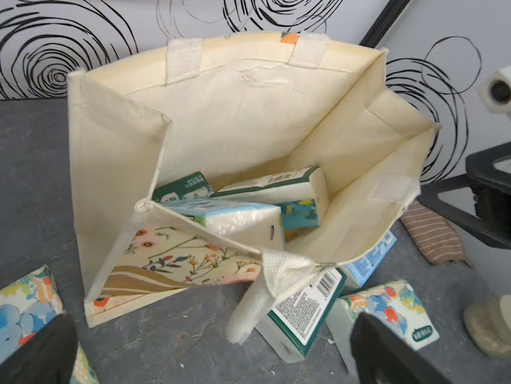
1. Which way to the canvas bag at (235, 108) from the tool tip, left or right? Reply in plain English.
The canvas bag? right.
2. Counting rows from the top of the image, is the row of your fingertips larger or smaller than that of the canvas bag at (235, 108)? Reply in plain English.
The row number is larger for the fingertips.
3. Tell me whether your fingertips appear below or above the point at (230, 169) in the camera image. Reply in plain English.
The fingertips appear below the point at (230, 169) in the camera image.
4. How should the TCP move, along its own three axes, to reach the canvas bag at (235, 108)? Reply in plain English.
It's 2.4 cm right, 3.1 cm down and 28.9 cm forward.
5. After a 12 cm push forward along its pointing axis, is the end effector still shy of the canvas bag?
yep
